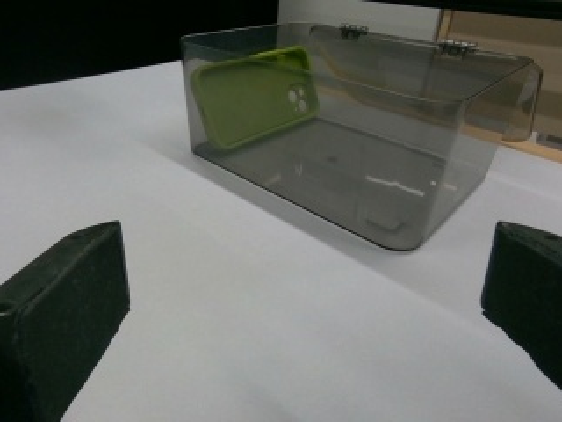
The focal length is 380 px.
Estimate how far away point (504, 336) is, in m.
0.193
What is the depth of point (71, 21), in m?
1.031
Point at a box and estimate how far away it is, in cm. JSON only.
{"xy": [339, 113], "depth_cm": 22.6}
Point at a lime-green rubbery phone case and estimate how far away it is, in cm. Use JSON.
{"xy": [253, 92], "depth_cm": 26.6}
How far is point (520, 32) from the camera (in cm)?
117.7
